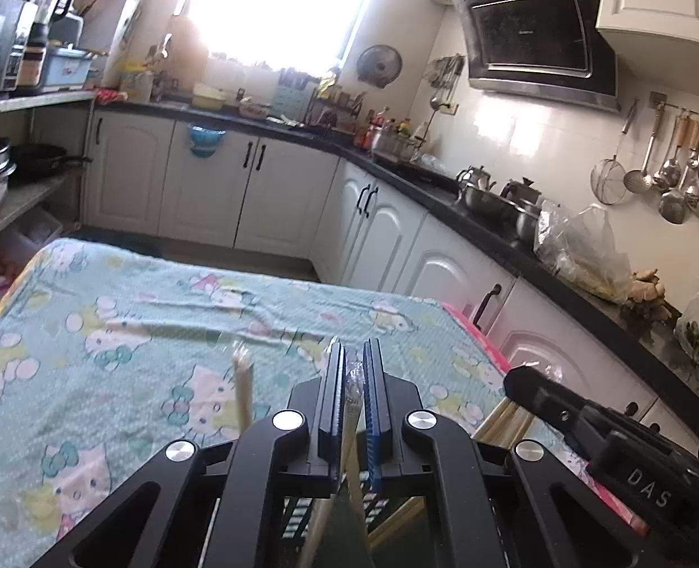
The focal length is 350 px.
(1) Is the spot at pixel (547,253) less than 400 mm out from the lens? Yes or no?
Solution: no
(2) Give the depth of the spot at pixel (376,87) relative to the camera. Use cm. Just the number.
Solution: 195.7
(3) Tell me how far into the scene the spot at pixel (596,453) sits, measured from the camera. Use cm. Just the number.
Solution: 8.9
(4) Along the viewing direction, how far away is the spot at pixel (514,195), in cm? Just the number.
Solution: 112.6
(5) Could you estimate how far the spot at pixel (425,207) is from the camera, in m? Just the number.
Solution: 0.954
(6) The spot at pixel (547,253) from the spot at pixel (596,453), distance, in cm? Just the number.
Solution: 58.8
